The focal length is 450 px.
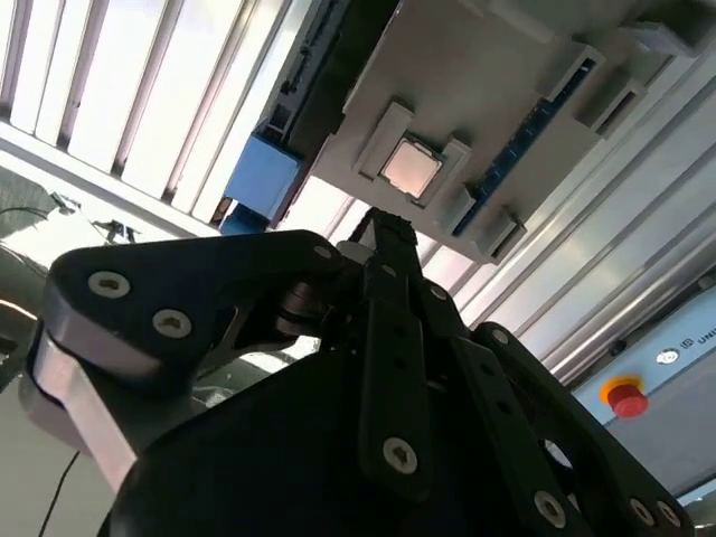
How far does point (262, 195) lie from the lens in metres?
0.167

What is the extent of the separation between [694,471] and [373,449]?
1.831ft

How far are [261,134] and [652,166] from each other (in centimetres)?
29.9

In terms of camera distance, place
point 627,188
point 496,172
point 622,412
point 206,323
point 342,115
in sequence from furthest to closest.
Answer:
1. point 622,412
2. point 627,188
3. point 496,172
4. point 342,115
5. point 206,323

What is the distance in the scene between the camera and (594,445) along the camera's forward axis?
0.095 metres

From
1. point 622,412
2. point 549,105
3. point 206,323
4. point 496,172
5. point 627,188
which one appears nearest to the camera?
point 206,323

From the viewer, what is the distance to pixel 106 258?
0.078 m

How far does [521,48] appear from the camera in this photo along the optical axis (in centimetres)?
27.3

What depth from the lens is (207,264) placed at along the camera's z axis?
8.9 cm

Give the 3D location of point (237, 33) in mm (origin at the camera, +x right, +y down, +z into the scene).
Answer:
(-75, -149, 281)

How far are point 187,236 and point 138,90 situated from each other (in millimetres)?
115

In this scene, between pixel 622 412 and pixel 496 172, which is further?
pixel 622 412

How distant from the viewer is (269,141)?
159 mm

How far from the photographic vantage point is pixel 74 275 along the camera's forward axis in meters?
0.072

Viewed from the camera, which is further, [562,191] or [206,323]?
[562,191]

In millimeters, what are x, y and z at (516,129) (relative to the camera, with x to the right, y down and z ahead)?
(109, -93, 299)

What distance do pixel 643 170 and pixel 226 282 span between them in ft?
1.120

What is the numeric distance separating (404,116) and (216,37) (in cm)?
13.1

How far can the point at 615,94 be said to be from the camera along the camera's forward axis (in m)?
0.268

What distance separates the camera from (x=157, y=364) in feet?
0.218

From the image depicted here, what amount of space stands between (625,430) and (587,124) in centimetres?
31.0

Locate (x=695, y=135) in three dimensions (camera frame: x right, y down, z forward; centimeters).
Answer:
(23.9, -9.2, 30.8)

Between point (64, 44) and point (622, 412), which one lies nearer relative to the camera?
point (64, 44)
